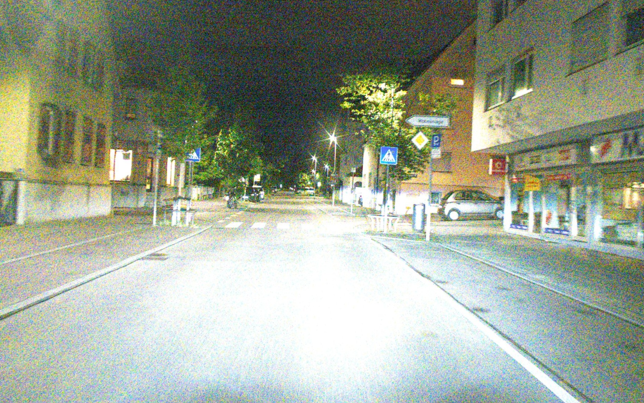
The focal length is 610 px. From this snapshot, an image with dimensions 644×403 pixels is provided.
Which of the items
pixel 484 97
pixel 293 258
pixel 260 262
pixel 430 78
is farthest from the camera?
pixel 430 78

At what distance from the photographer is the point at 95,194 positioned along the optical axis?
25.0 meters

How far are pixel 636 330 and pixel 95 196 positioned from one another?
22.1 metres

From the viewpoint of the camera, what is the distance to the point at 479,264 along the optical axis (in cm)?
1333

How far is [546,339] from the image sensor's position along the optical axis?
639cm

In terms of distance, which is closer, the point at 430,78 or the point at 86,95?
the point at 86,95

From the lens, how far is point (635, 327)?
7.12 meters

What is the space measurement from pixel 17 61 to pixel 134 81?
20114 mm

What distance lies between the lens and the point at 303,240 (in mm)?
18448

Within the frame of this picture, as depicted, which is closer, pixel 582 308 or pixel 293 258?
pixel 582 308

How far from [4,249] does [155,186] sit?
88.8ft

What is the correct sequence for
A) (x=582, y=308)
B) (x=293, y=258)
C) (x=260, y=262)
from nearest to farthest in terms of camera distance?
(x=582, y=308)
(x=260, y=262)
(x=293, y=258)

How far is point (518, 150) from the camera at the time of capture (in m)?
22.7

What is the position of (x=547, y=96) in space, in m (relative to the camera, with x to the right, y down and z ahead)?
(6.48, -2.87, 17.29)

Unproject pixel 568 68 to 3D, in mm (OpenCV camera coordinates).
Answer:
(6588, -3394, 16074)

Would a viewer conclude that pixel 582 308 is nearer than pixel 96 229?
Yes

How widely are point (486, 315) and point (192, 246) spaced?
9.70 m

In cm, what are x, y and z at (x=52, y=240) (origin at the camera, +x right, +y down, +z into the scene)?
(-657, 89, 1514)

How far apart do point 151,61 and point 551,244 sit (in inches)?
1166

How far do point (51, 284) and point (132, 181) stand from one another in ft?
98.8

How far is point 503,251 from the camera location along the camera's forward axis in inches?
620

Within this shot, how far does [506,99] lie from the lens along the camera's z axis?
20.6m

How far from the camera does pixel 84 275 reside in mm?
10135
